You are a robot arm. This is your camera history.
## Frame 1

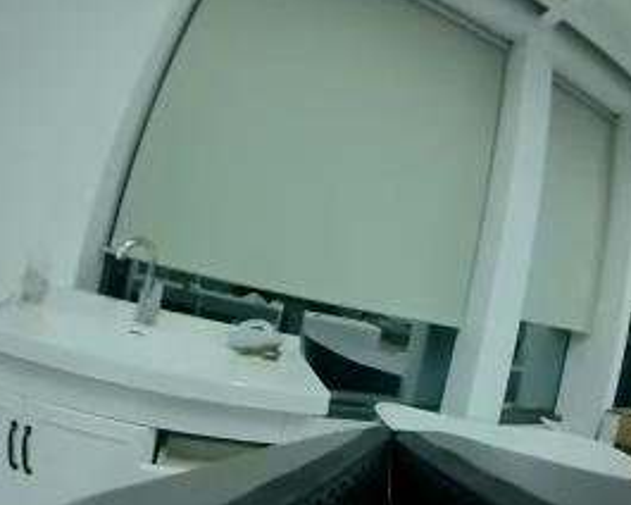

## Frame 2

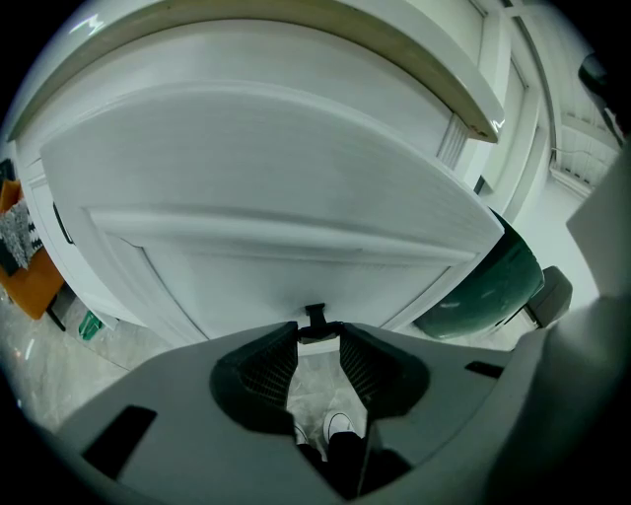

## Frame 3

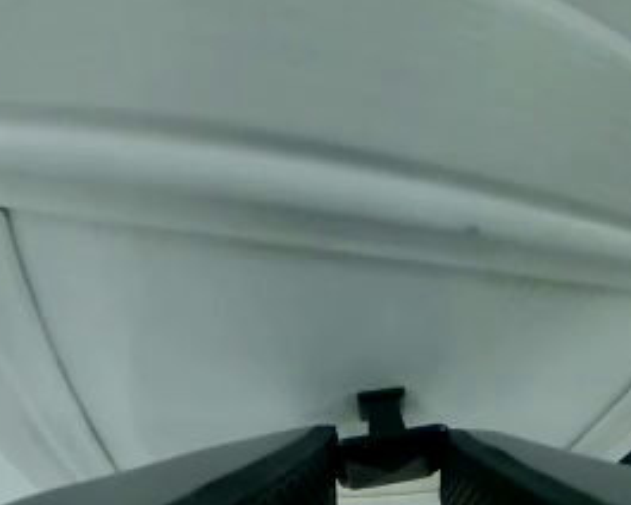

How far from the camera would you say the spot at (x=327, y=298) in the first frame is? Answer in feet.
4.8 ft

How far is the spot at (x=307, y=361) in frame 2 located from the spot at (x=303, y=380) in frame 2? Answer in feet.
0.2 ft

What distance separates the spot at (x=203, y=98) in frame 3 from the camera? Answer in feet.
0.2 ft

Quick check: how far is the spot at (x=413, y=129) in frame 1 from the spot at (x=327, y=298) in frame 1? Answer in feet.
2.8 ft

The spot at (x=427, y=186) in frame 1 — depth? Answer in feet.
5.1 ft

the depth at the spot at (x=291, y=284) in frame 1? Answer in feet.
4.7 ft

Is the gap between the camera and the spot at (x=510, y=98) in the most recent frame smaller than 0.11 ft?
No

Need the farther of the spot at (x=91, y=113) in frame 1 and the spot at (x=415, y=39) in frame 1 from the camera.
The spot at (x=415, y=39) in frame 1

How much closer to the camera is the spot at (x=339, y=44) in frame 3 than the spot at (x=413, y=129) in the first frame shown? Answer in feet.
4.9 ft

